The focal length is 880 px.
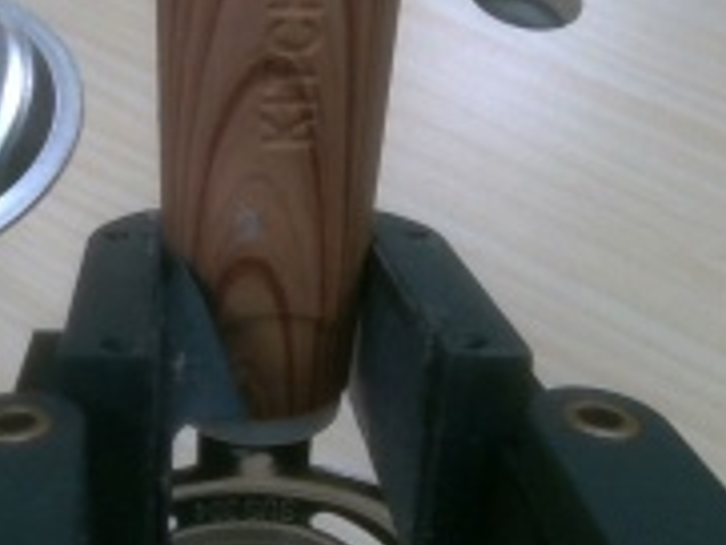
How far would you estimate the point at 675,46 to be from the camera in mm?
389

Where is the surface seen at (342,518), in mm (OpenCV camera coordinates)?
(-2, 25, 92)

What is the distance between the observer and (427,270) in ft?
0.30

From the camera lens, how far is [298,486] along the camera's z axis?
92 millimetres

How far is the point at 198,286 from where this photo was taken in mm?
93

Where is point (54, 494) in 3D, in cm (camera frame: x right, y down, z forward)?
(-2.2, 1.6, 6.0)

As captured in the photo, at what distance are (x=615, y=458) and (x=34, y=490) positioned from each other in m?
0.04

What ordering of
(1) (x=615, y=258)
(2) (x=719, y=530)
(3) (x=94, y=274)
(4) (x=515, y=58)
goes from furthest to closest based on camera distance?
(4) (x=515, y=58)
(1) (x=615, y=258)
(3) (x=94, y=274)
(2) (x=719, y=530)

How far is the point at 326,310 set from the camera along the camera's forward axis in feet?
0.31

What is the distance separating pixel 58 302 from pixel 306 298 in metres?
0.19

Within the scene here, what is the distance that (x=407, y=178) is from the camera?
0.32m

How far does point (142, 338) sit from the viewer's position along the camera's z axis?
0.248ft

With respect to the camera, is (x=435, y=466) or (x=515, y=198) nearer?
(x=435, y=466)

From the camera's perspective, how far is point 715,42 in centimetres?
39.4

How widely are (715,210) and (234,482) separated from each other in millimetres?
288

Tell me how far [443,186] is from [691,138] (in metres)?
0.10

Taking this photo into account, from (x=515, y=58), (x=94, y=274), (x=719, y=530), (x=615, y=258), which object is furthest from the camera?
(x=515, y=58)

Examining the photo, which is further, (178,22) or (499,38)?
(499,38)

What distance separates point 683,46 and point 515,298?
0.16 meters

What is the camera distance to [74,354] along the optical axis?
72mm

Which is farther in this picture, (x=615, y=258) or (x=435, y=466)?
(x=615, y=258)

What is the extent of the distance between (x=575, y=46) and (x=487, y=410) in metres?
0.32

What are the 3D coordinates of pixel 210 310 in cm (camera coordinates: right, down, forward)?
(-1.7, 0.4, 9.4)
